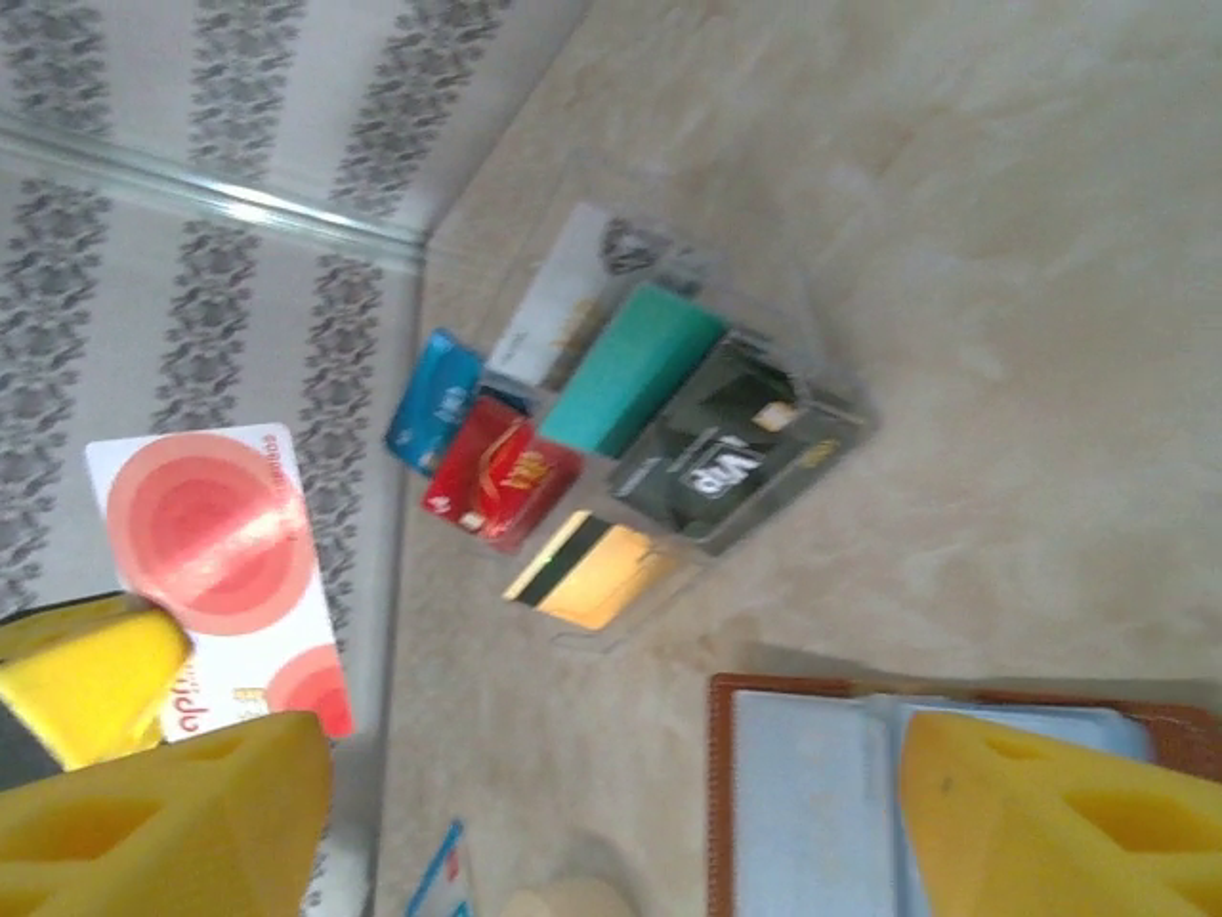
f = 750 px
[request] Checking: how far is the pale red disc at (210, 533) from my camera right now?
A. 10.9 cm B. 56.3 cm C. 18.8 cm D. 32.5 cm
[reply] C.
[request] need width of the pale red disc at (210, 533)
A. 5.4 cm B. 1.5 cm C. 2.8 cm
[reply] A.
